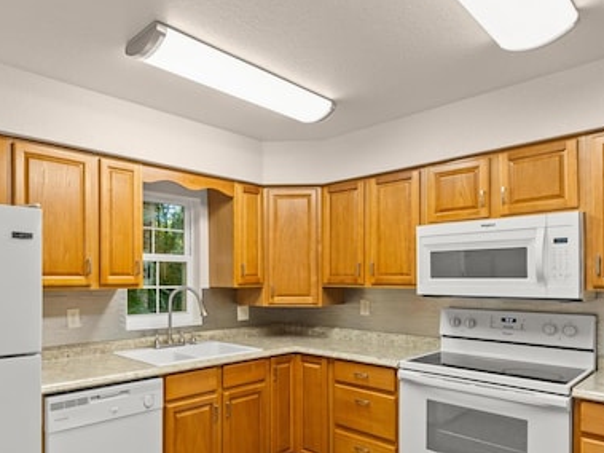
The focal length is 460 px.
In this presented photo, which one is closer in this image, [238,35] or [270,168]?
[238,35]

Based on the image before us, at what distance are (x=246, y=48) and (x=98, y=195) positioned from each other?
3.60 feet

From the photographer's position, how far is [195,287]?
10.9ft

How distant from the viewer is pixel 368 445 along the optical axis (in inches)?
108

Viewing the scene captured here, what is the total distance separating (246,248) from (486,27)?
191 centimetres

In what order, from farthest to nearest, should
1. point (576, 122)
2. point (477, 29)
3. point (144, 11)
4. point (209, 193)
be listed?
point (209, 193), point (576, 122), point (477, 29), point (144, 11)

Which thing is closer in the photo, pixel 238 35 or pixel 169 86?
pixel 238 35

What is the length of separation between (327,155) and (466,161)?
961 mm

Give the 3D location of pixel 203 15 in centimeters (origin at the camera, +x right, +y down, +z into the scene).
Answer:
(-39, -80, 180)

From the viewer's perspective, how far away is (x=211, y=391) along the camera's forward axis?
2.51m

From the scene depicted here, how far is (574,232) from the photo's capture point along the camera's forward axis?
2.46 metres

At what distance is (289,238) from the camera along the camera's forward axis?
3435 mm

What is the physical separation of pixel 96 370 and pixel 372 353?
5.60 ft

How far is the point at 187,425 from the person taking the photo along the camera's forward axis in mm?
2364

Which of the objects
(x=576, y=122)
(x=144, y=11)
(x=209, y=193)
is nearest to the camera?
(x=144, y=11)

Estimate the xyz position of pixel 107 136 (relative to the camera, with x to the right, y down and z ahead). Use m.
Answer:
(-1.08, -0.50, 2.44)

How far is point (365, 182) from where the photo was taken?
3.32 m

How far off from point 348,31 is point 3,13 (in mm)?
1371

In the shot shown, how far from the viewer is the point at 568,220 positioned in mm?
2485

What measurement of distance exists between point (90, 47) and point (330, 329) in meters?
2.62

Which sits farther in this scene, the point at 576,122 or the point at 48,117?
the point at 576,122

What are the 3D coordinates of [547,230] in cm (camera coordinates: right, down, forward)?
(118, 4, 252)

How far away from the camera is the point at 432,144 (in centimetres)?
302
